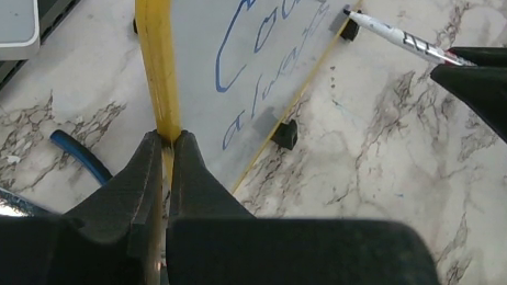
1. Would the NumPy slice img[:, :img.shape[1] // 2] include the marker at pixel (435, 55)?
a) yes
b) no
b)
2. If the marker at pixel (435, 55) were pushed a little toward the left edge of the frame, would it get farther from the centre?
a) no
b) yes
a)
